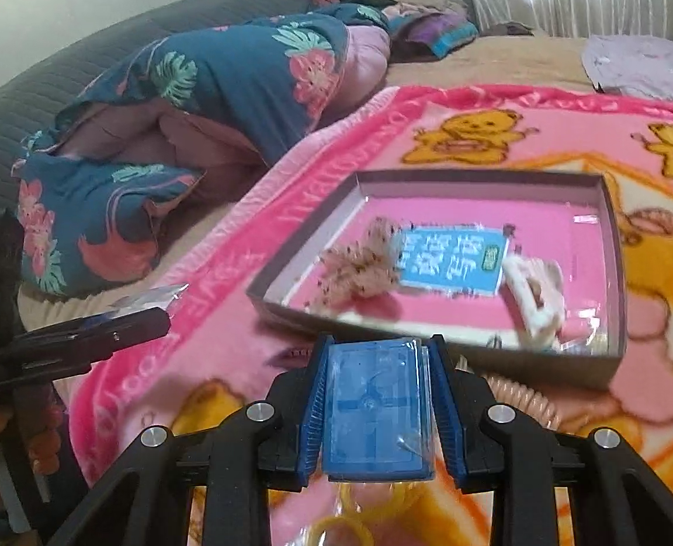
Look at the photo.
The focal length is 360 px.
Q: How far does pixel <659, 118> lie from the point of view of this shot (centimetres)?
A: About 38.0 centimetres.
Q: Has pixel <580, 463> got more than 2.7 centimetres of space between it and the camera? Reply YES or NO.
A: YES.
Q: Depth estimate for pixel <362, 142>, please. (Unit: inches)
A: About 24.0 inches.
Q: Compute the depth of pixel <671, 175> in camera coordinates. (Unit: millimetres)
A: About 287 millimetres.
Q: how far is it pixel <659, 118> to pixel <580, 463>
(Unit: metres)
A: About 0.667 metres.
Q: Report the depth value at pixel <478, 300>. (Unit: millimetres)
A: About 273 millimetres.
